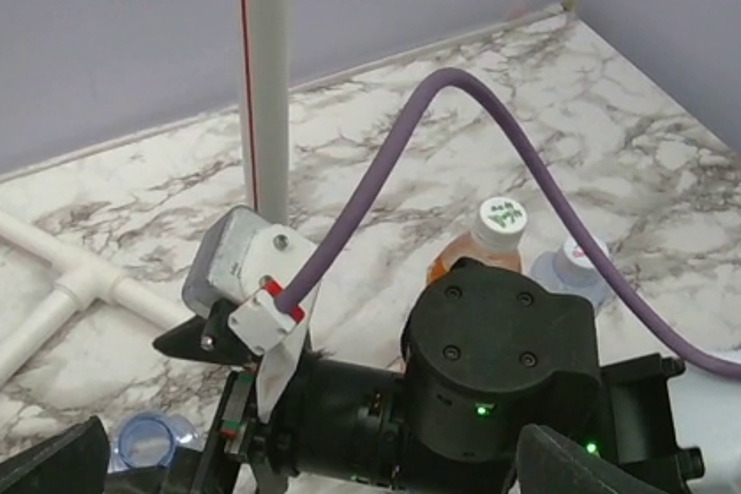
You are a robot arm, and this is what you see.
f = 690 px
1. If the gripper stays where it is, which is farther from its fingertips, the white cap at (500, 223) or the bottle at (567, 272)?
A: the white cap B: the bottle
B
2. In terms of the image's left and right, which way does the white cap at (500, 223) go to reach the vertical pipe at (269, 152)?
A: left B: right
A
3. What vertical direction in the picture is the vertical pipe at (269, 152) from the bottle at (567, 272), up or down?
A: down B: up
B
